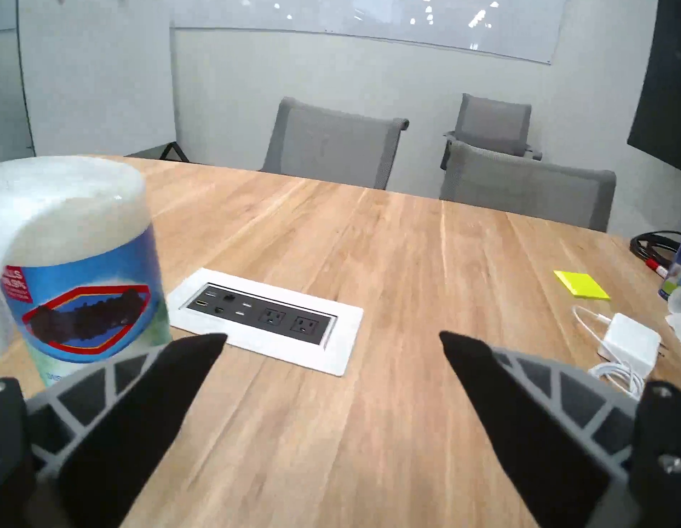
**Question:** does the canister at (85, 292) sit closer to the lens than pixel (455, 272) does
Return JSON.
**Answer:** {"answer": true}

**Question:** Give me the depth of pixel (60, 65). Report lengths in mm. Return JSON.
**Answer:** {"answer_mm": 1589}

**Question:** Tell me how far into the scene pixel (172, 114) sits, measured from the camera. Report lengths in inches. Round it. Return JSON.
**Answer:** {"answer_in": 103}

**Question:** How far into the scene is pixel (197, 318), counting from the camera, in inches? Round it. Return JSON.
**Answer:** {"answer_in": 16}

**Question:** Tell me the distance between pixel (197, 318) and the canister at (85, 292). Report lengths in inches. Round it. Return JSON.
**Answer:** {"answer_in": 9}

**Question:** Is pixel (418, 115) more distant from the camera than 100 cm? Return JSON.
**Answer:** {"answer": true}

